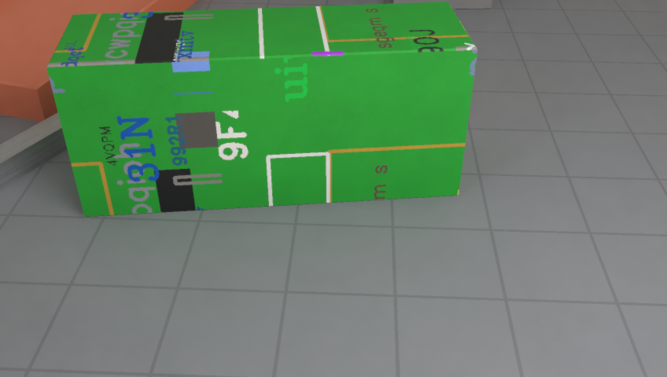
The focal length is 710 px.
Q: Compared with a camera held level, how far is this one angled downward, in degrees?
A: 36
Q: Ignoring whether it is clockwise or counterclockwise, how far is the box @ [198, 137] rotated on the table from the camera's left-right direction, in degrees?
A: 6
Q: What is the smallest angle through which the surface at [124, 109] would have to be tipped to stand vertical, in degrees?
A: 0
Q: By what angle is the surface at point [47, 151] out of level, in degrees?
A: 90
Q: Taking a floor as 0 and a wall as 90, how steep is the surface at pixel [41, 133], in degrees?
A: 0
